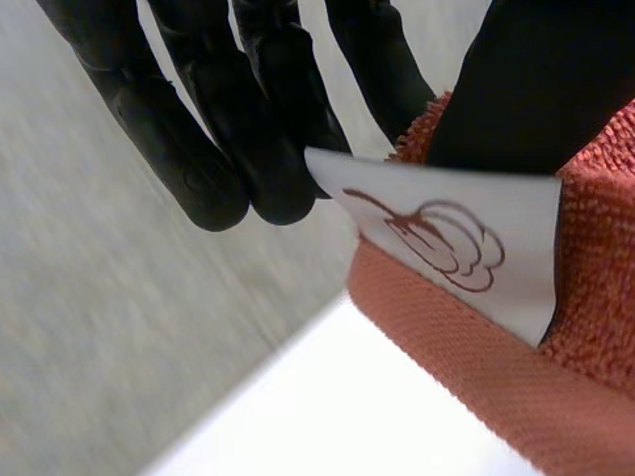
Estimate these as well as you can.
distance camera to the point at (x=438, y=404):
584mm.
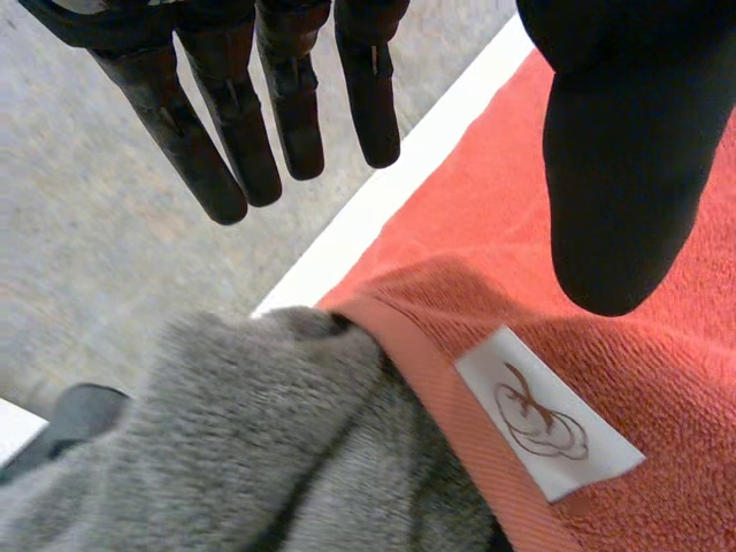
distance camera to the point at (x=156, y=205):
512mm.
